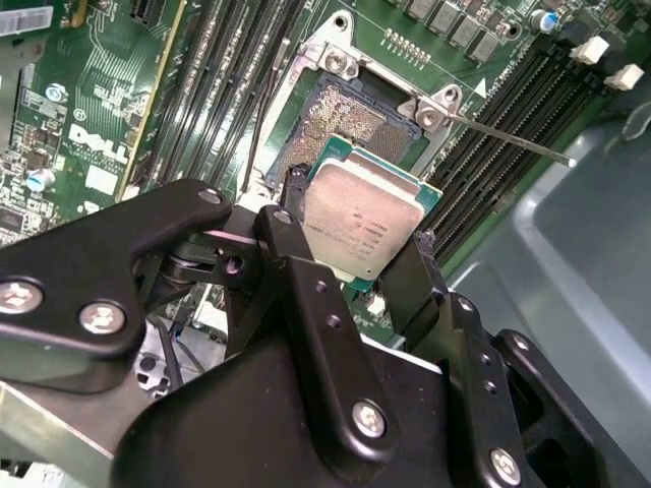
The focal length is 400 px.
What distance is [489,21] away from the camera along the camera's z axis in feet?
0.518

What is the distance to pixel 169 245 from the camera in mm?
91

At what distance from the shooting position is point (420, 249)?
0.146 m

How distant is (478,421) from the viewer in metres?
0.076

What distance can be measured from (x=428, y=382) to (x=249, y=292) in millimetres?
52

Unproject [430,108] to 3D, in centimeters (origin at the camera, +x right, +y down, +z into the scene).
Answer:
(4.5, -5.6, 17.1)

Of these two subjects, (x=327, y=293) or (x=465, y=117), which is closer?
(x=327, y=293)

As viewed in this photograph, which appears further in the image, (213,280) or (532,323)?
(532,323)

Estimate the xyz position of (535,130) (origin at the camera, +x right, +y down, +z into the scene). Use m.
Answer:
(0.095, -0.049, 0.179)

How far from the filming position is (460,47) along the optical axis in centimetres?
16.1

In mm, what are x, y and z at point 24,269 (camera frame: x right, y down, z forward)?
(-47, 5, 63)

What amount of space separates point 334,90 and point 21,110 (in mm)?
137

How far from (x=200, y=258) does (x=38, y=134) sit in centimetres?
13.4

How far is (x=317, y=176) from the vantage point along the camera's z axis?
13.9 centimetres

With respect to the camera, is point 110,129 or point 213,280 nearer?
point 213,280

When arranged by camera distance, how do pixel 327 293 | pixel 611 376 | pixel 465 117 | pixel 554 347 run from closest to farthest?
pixel 327 293 → pixel 611 376 → pixel 554 347 → pixel 465 117

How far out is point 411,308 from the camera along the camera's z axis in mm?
136

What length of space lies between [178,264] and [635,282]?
15.2 centimetres

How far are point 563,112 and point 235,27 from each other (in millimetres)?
144

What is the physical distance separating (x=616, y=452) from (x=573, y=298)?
79 mm

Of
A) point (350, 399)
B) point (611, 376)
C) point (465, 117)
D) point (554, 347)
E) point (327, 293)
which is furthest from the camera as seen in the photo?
point (465, 117)

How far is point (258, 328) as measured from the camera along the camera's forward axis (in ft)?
0.311

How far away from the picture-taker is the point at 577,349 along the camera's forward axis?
14.6 centimetres
